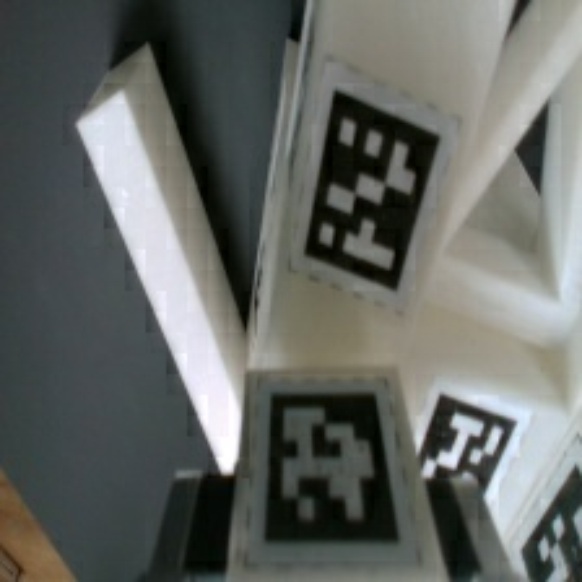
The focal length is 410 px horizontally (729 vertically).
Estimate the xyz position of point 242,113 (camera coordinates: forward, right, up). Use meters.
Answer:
(0.180, -0.023, 0.043)

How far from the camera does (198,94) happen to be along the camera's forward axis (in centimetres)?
17.8

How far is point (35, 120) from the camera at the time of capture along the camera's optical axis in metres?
0.182

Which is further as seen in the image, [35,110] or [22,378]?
[22,378]

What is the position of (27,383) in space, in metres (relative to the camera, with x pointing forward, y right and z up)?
(0.234, -0.152, -0.031)

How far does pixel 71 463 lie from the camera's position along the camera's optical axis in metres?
0.256

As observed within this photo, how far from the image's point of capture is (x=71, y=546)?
285 mm

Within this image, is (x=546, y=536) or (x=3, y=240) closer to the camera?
(x=546, y=536)

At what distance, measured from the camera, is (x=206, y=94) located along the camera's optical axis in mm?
178

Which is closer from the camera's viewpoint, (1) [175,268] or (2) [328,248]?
(2) [328,248]

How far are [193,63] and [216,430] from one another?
9.6 centimetres

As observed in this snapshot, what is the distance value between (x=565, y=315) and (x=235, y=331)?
0.454 feet

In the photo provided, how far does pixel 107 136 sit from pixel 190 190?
0.040m

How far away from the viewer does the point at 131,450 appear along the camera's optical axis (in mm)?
252

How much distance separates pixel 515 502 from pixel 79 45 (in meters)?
0.183

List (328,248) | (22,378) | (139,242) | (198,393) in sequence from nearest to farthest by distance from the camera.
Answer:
(328,248)
(139,242)
(198,393)
(22,378)

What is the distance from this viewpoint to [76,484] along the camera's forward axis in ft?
0.864

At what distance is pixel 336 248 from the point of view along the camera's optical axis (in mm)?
82

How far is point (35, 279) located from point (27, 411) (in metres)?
0.059

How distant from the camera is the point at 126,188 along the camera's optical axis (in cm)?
15.8

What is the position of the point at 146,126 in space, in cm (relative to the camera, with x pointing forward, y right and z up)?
(15.6, -5.6, 3.4)

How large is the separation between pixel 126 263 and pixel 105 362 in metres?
0.042

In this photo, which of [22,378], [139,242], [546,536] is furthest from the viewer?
[22,378]
